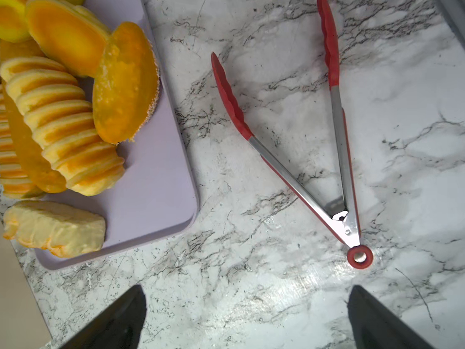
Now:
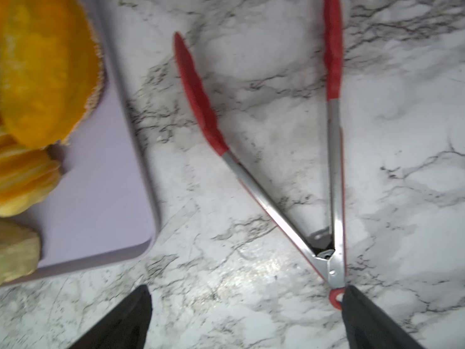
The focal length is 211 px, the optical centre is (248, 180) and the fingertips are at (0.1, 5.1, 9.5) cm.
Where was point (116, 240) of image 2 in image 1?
[164, 220]
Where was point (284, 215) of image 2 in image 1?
[304, 188]
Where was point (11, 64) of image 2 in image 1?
[104, 84]
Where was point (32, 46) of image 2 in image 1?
[118, 70]
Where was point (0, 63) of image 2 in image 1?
[96, 84]
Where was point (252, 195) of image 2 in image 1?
[275, 171]
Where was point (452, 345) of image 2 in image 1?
out of view
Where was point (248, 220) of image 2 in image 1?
[272, 196]
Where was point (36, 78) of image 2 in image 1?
[119, 92]
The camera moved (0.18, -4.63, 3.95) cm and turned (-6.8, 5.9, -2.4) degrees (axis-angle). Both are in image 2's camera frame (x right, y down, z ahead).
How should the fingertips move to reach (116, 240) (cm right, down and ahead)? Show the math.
In image 1: (164, 220)
Lens distortion: small
With the camera's turn undone = (164, 220) rotated by (6.8, -5.9, 2.4) degrees = (138, 192)
Parallax in y = 192 - 240 = -48 px
Pixels from centre = 192 - 180 = 12 px
Depth = (focal length · move down - pixels from centre · move ahead) / parallax = (211 · (-4.63) - 12 · 3.95) / (-48) = (-976.93 - 47.4) / (-48) = -1024.33 / (-48) = 21.3 cm
Right of the camera ≈ -13.4 cm
Down from the camera ≈ 5.6 cm
Offset = (right, down, depth) - fingertips = (-13.4, 5.6, 21.3) - (0.1, 5.1, 9.5) = (-13.5, 0.5, 11.8) cm
Would the fingertips close on that exact spot? no
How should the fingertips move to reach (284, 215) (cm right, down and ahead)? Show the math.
In image 1: (304, 188)
Lens distortion: small
With the camera's turn undone = (304, 188) rotated by (6.8, -5.9, 2.4) degrees = (281, 165)
Parallax in y = 165 - 215 = -50 px
Pixels from centre = 165 - 180 = -15 px
Depth = (focal length · move down - pixels from centre · move ahead) / parallax = (211 · (-4.63) - (-15) · 3.95) / (-50) = (-976.93 - (-59.25)) / (-50) = -917.68 / (-50) = 18.4 cm
Right of the camera ≈ 3.2 cm
Down from the camera ≈ 2.9 cm
Offset = (right, down, depth) - fingertips = (3.2, 2.9, 18.4) - (0.1, 5.1, 9.5) = (3.1, -2.2, 8.9) cm
Would the fingertips close on that exact spot? no
